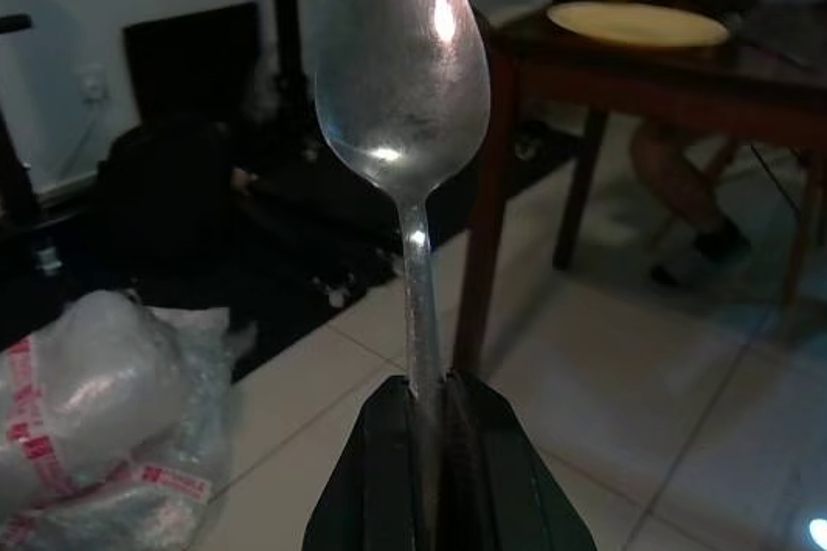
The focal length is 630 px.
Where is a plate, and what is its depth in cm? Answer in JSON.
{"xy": [607, 16], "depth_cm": 77.4}
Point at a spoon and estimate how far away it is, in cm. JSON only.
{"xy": [404, 67], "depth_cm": 12.9}
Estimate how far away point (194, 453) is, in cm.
105.0
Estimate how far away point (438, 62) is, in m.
0.128
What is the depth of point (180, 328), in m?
1.199
